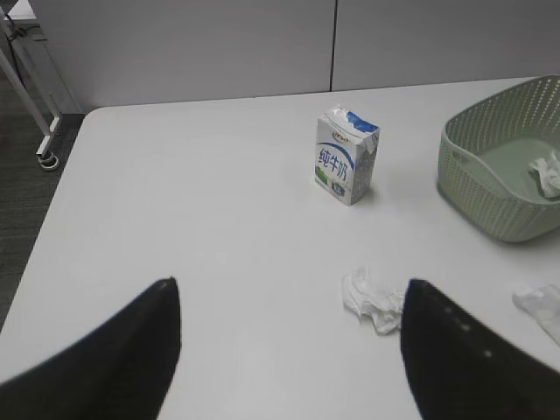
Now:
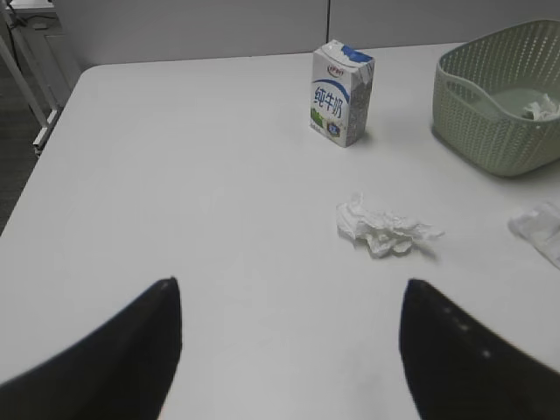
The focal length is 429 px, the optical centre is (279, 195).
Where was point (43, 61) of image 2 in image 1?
[43, 70]
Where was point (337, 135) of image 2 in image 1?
[341, 194]
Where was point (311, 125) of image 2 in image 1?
[316, 180]
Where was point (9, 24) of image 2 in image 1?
[8, 35]
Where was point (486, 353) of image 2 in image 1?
on the gripper
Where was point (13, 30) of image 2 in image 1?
[13, 41]
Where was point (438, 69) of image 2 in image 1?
[444, 136]
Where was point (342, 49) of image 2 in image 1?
[347, 116]
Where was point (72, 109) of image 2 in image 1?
[76, 159]
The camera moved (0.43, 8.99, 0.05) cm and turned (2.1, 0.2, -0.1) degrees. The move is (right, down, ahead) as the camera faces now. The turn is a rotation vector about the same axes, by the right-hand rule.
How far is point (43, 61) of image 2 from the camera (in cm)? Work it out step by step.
Match in image 1: (43, 70)
Lens distortion: small
With the camera's turn undone = (43, 70) rotated by (-2.1, -0.2, 0.1) degrees = (44, 86)
Disparity in y = 86 - 61 = 25 px
Pixels from centre = 86 - 195 = -109 px
Depth = (focal length · move down - pixels from centre · move ahead) / disparity = (429 · 8.99 - (-109) · 0.05) / 25 = (3856.71 - (-5.45)) / 25 = 3862.16 / 25 = 154.5 cm
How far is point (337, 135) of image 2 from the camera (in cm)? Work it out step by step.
Match in image 1: (341, 194)
Lens distortion: small
With the camera's turn undone = (341, 194) rotated by (-2.1, -0.2, 0.1) degrees = (339, 210)
Disparity in y = 210 - 135 = 75 px
Pixels from centre = 210 - 195 = 15 px
Depth = (focal length · move down - pixels from centre · move ahead) / disparity = (429 · 8.99 - 15 · 0.05) / 75 = (3856.71 - 0.75) / 75 = 3855.96 / 75 = 51.4 cm
